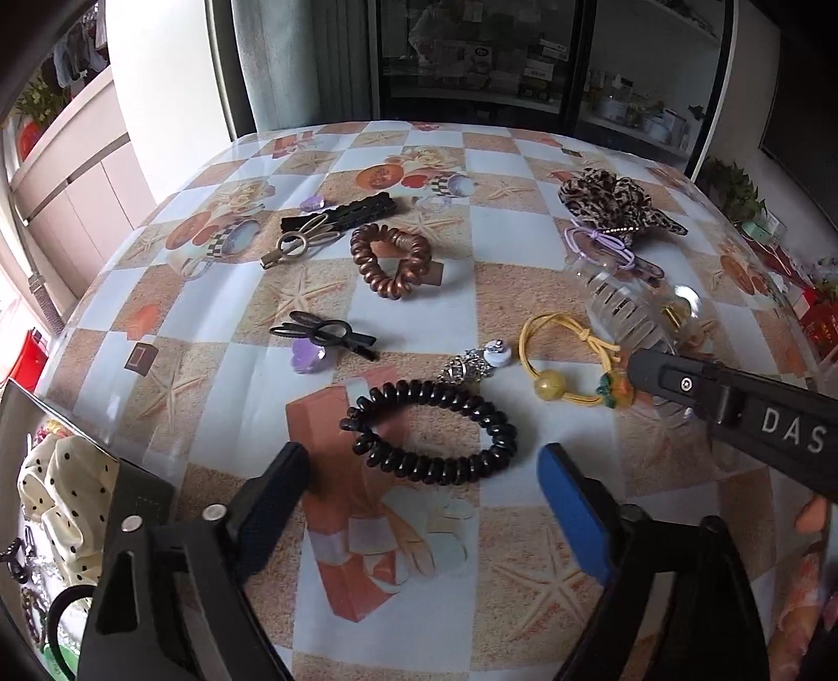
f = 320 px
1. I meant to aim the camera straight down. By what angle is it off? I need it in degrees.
36
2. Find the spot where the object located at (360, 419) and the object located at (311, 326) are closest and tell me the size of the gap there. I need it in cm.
1.9
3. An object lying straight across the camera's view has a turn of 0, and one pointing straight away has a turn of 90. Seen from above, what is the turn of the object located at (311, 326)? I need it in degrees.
19
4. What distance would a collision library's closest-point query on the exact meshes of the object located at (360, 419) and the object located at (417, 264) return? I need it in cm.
4.8
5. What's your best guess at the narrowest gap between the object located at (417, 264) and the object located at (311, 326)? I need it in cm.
2.3
